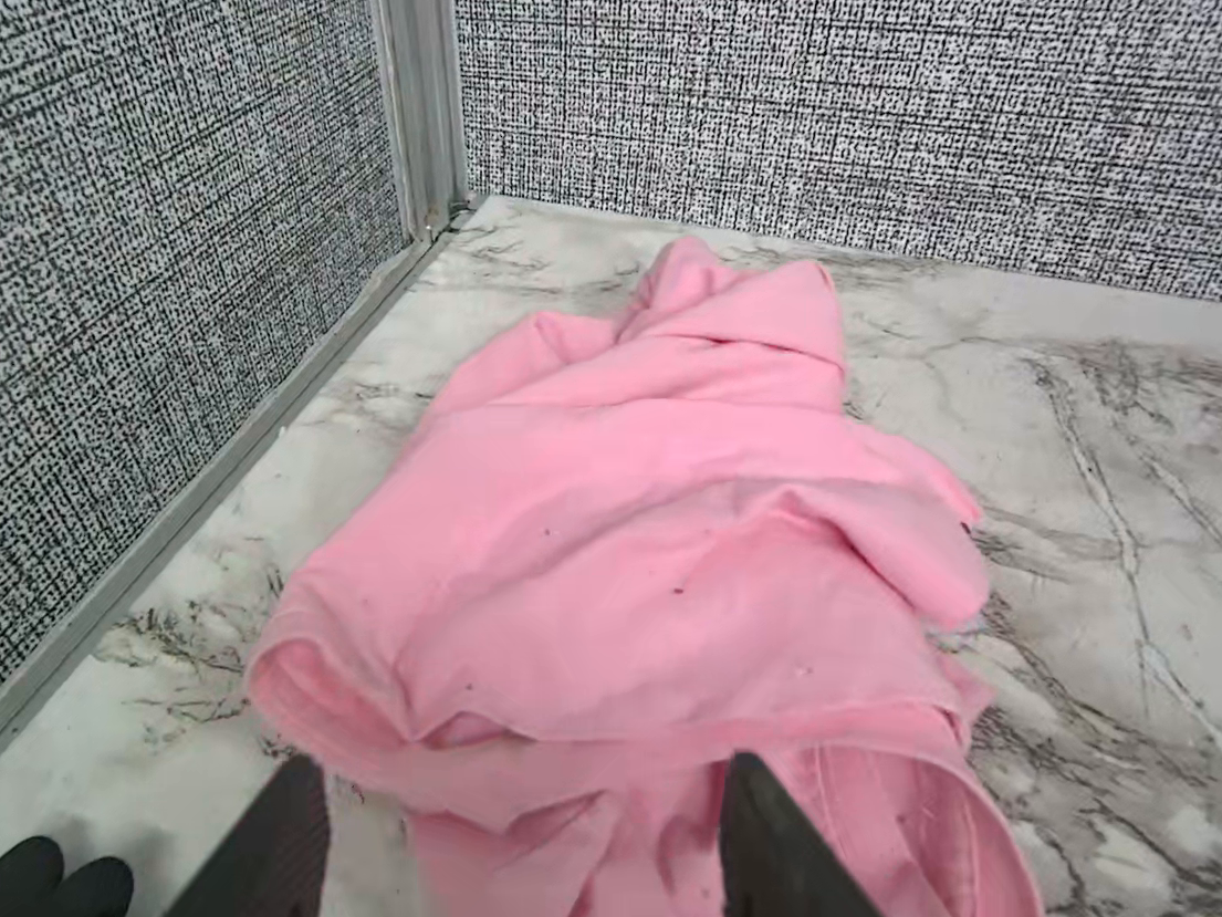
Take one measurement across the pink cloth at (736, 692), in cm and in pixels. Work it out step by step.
Physical size ≈ 18.8 cm
Opposite edges: (430, 892), (970, 541)
Apparent size = √((970 - 430)² + (892 - 541)²) = 644 px
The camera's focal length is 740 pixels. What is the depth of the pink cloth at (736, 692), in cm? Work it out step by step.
Depth = focal length · physical size / apparent size = 740 · 18.8 / 644 = 21.6 cm
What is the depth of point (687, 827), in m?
0.207
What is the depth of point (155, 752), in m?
0.241
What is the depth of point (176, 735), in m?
0.246
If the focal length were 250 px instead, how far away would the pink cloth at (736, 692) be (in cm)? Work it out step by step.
Depth = focal length · physical size / apparent size = 250 · 18.8 / 644 = 7.3 cm
